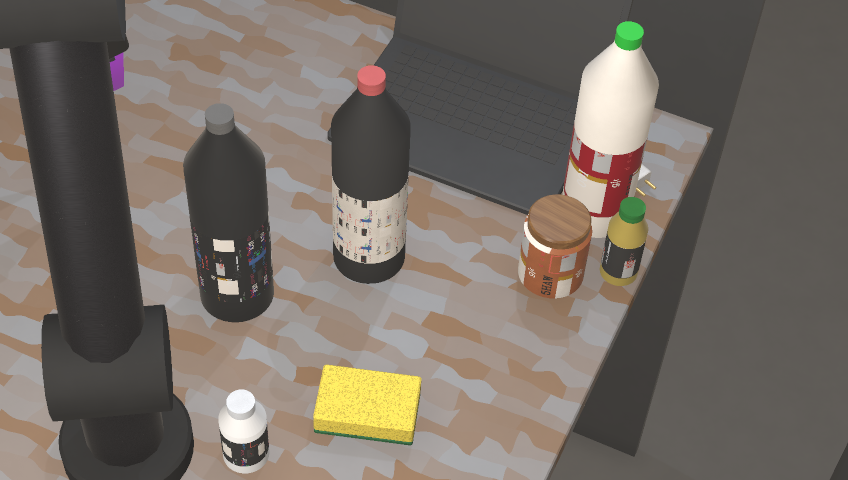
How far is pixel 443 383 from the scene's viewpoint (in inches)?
68.91

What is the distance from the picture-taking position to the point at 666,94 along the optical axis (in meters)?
2.100

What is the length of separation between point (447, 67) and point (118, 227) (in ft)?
2.427

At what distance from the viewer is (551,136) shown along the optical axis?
1.979m

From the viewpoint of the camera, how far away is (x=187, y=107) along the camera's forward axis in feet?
6.578

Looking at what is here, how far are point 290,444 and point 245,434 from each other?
0.312 feet

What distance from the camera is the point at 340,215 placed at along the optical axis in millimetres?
1758

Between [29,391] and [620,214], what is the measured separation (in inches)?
27.79

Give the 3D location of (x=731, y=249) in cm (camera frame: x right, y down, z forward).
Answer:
(62.6, 1.9, 310.1)

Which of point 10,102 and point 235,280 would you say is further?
point 10,102

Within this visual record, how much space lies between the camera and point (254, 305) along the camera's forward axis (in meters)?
1.779

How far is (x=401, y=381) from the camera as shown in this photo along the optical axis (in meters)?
1.710

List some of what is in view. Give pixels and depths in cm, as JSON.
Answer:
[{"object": "sponge", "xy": [367, 404], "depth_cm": 169.0}, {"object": "jar", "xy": [555, 246], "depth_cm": 175.2}]

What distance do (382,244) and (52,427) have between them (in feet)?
1.400

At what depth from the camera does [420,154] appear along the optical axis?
1.952 m

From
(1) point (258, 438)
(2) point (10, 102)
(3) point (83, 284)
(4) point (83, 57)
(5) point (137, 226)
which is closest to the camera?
(4) point (83, 57)

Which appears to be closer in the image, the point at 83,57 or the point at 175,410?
the point at 83,57

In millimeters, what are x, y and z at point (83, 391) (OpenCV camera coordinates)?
(-334, 149, 1495)
